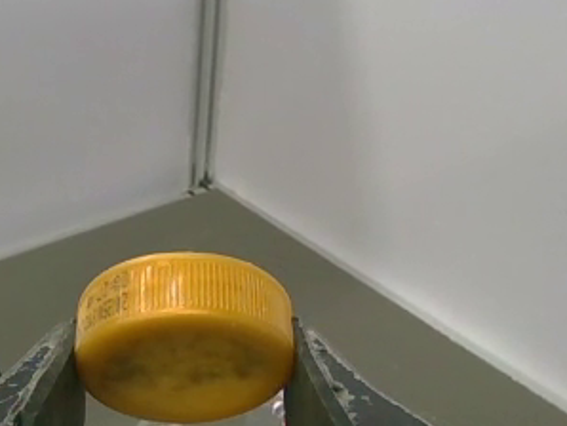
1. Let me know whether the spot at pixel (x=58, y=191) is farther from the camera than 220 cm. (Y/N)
N
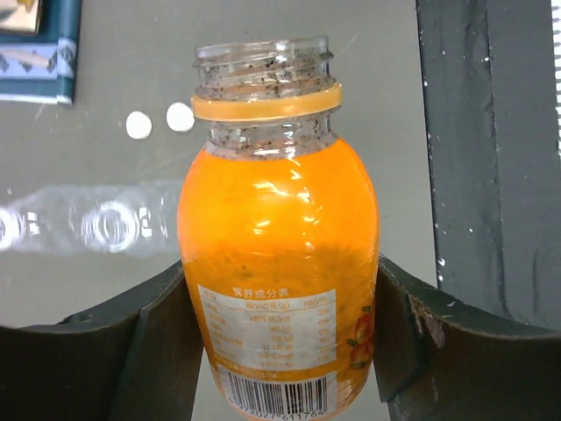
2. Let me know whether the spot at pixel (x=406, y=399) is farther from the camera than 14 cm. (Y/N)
N
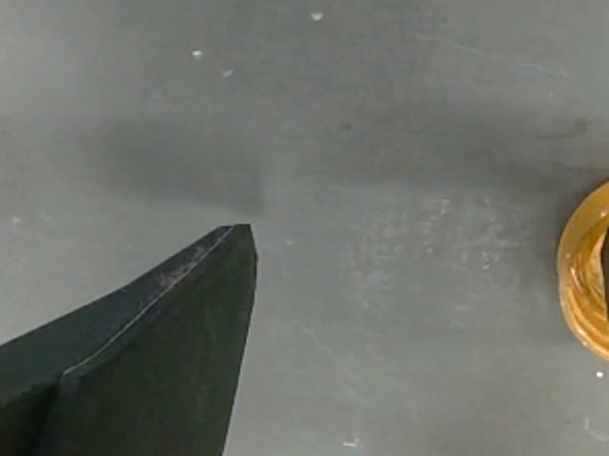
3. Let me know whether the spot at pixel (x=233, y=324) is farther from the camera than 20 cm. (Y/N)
N
